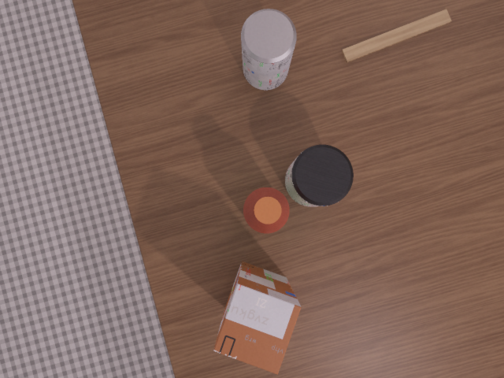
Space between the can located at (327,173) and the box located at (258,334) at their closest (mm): 104
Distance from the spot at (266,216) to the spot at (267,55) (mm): 191
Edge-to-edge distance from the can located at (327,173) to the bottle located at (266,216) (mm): 14
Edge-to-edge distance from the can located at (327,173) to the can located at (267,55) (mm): 107
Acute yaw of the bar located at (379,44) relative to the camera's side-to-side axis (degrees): 22
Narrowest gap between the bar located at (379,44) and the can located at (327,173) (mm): 144
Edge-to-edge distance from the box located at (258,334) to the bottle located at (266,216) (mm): 51
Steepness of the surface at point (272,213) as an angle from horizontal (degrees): 0
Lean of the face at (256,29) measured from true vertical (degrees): 90
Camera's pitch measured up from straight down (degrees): 3
